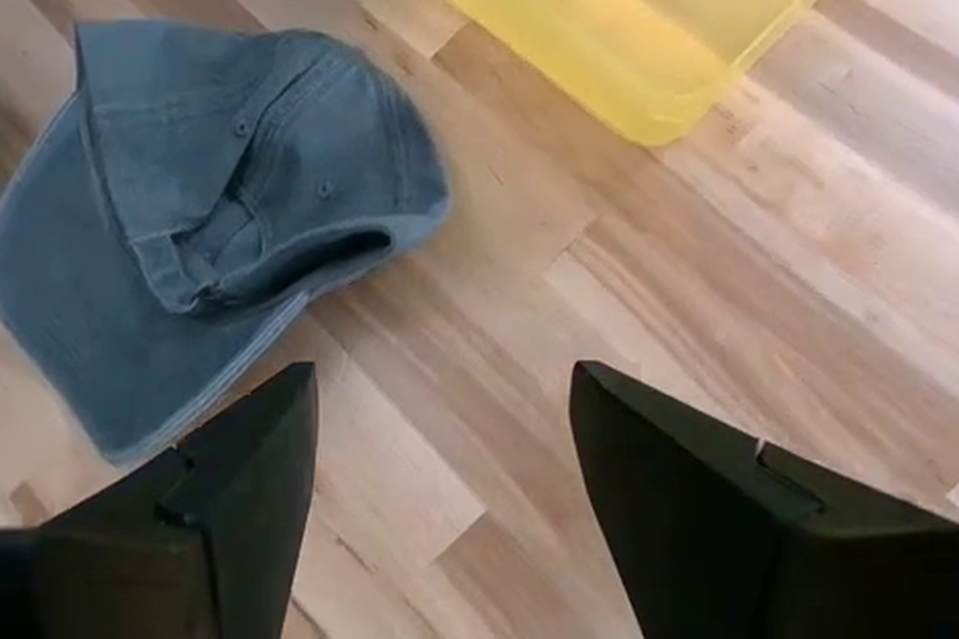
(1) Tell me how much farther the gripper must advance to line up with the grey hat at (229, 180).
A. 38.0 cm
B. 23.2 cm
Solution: B
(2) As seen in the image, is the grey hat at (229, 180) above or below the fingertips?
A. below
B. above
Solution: B
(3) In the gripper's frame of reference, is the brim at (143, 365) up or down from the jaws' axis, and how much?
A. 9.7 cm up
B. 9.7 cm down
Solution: B
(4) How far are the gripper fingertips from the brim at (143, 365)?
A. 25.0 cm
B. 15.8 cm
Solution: A
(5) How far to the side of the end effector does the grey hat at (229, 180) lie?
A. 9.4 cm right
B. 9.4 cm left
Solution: B
